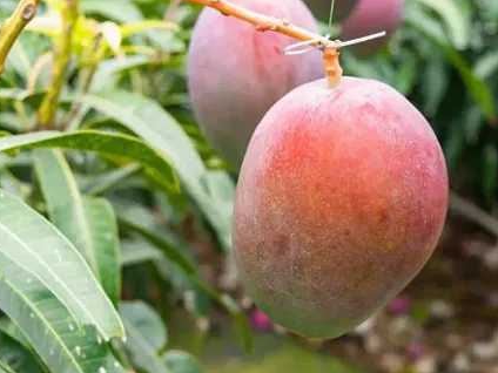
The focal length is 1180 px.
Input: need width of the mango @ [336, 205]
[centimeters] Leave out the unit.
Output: 9.9
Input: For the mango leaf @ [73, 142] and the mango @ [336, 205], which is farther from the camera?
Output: mango leaf
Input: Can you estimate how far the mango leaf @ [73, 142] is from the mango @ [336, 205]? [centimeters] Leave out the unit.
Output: 20.2
